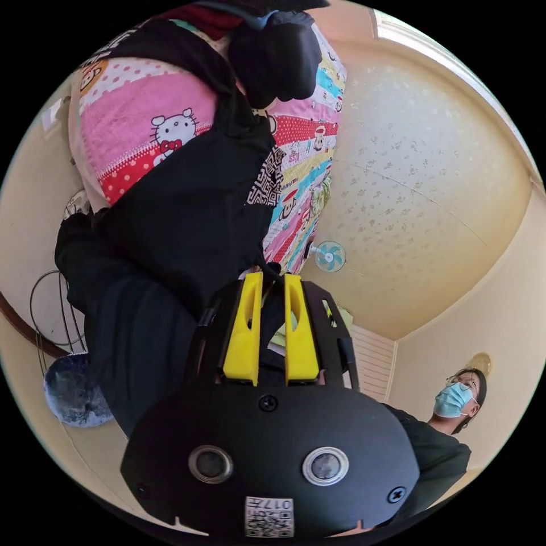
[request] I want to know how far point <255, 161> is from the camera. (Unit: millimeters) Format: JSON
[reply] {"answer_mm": 331}
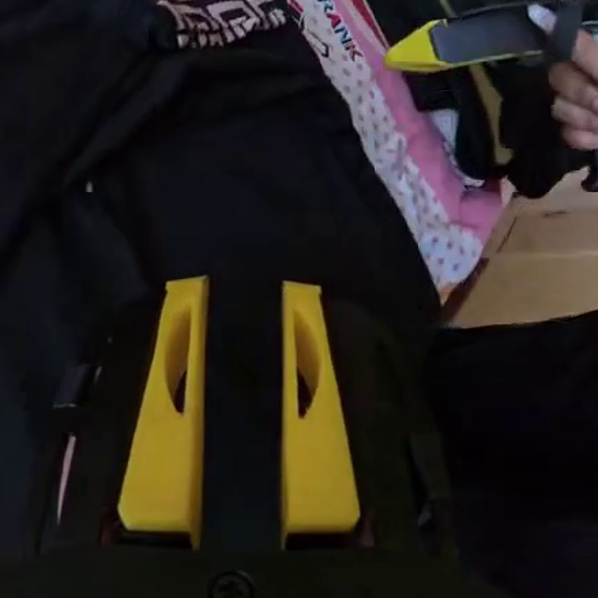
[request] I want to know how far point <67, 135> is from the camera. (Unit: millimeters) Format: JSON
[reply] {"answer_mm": 150}
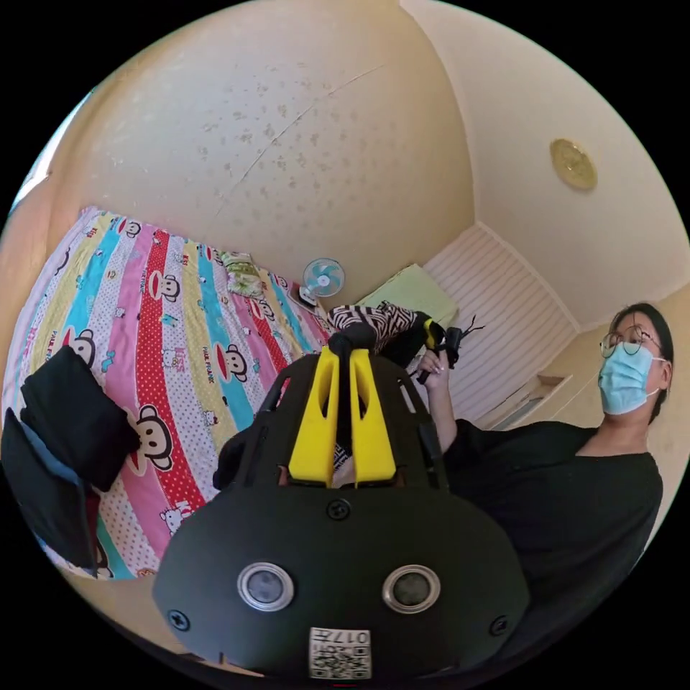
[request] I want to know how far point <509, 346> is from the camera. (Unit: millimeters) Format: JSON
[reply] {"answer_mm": 1916}
